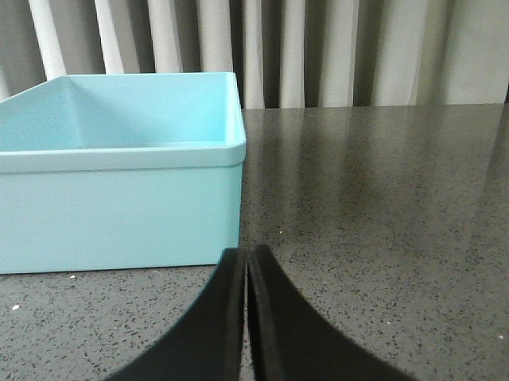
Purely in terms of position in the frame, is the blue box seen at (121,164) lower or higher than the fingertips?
Higher.
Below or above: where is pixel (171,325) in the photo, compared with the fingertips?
Below.
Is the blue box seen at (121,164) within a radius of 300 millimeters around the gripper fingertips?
Yes.
